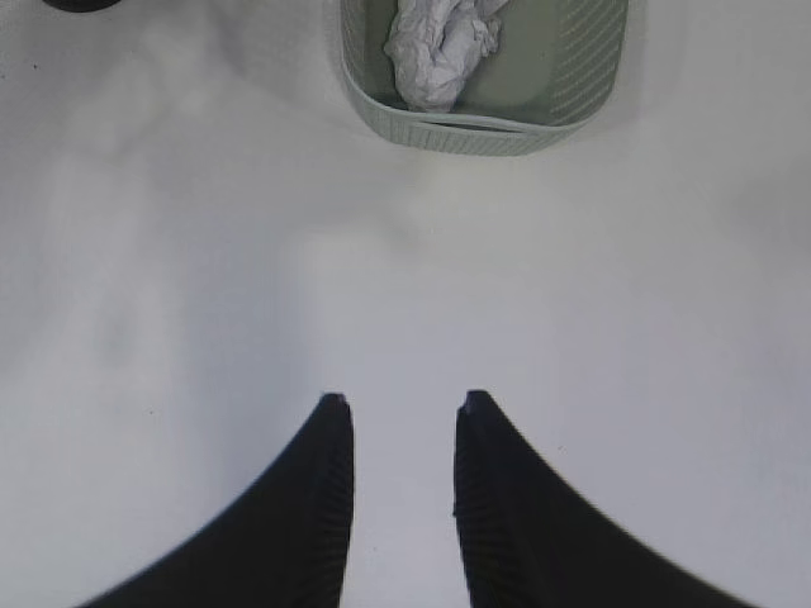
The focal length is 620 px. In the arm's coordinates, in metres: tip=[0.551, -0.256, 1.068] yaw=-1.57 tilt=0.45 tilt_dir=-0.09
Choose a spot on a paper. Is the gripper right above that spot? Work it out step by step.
Paper: pixel (437, 44)
Spot straight below the gripper: (376, 330)
Offset right in the image ≈ 0.038 m
Offset up in the image ≈ 0.174 m
Image right, in the arm's axes = (cos(yaw), sin(yaw)) = (cos(-1.57), sin(-1.57)) = (0.001, -1.000)
Image up, in the arm's axes = (-sin(yaw), cos(yaw)) = (1.000, 0.001)
Move = offset right × image right + offset up × image up = 0.038 × (0.001, -1.000) + 0.174 × (1.000, 0.001) = (0.174, -0.038) m
Goal = tip + move = (0.551, -0.256) + (0.174, -0.038) = (0.725, -0.294) m
Length of the move = √(0.174² + (-0.038)²) = 0.178 m
Lined up (within 0.02 m)? 0.178 ≥ 0.02, so no
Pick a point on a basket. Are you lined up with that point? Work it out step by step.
Basket: pixel (558, 108)
Spot straight below the gripper: (376, 330)
Offset right in the image ≈ 0.117 m
Offset up in the image ≈ 0.141 m
Image right, in the arm's axes = (cos(yaw), sin(yaw)) = (cos(-1.57), sin(-1.57)) = (0.001, -1.000)
Image up, in the arm's axes = (-sin(yaw), cos(yaw)) = (1.000, 0.001)
Move = offset right × image right + offset up × image up = 0.117 × (0.001, -1.000) + 0.141 × (1.000, 0.001) = (0.141, -0.117) m
Goal = tip + move = (0.551, -0.256) + (0.141, -0.117) = (0.692, -0.373) m
Length of the move = √(0.141² + (-0.117)²) = 0.183 m
Lined up (within 0.02 m)? 0.183 ≥ 0.02, so no
